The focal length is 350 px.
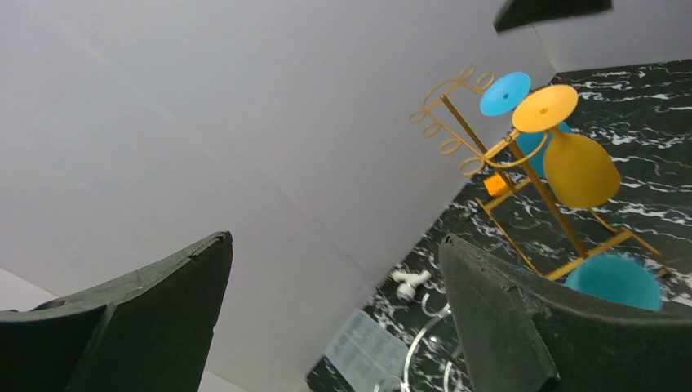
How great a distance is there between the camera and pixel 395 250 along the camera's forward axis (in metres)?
0.93

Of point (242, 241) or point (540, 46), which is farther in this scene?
point (540, 46)

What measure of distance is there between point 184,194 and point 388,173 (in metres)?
0.47

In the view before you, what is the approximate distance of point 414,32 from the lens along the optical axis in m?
0.82

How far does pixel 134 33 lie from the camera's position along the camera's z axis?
614 millimetres

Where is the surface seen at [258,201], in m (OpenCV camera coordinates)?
(-0.175, 0.004, 0.761)

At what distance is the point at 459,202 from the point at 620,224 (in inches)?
14.50

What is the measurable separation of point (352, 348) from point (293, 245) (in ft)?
0.89

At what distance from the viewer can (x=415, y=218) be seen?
0.93 meters

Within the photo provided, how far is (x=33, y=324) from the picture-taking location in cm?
5.4

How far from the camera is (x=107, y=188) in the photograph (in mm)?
647

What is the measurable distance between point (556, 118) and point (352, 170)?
0.48 meters

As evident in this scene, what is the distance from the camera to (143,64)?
0.63 metres

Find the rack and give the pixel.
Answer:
(490, 155)

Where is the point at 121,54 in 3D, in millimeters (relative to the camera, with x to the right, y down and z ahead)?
(-384, -256, 614)

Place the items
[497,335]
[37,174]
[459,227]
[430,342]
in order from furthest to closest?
[459,227]
[430,342]
[37,174]
[497,335]

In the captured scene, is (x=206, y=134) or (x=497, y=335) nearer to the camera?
(x=497, y=335)

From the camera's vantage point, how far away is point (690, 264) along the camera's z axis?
518 mm
